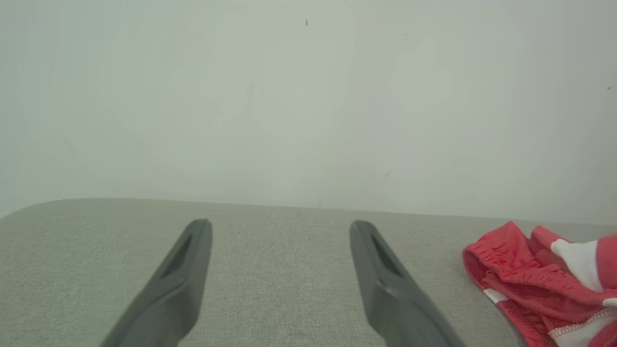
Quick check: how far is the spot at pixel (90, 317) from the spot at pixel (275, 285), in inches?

Estimated: 6.0 in.

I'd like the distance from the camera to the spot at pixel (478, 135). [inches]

Somewhere near 26.8 in.

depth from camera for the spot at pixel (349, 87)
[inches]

Maybe 24.2 in.

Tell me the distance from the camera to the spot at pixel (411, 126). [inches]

I'd say 25.8 in.

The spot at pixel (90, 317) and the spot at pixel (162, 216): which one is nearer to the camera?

Pretty sure it's the spot at pixel (90, 317).

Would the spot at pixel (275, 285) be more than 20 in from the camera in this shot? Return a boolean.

False

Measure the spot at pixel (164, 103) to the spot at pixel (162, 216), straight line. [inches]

Roughly 9.7 in.

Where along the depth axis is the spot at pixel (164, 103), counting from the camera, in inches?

I'd estimate 22.7 in.

